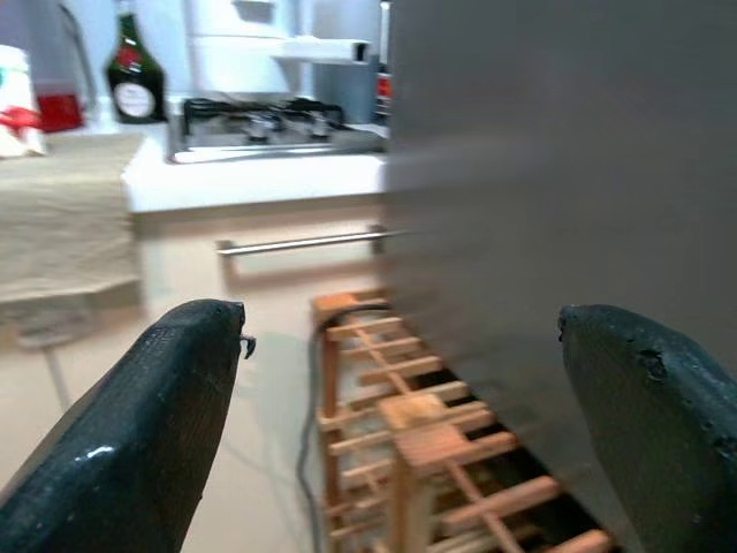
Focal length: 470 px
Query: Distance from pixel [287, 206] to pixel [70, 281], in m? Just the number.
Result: 0.224
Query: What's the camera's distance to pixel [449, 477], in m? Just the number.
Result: 0.352
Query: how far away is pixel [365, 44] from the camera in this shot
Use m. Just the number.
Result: 0.665
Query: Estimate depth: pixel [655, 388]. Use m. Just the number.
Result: 0.069
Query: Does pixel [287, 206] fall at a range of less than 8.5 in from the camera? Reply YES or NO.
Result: NO.
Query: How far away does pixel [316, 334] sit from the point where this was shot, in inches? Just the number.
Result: 23.8
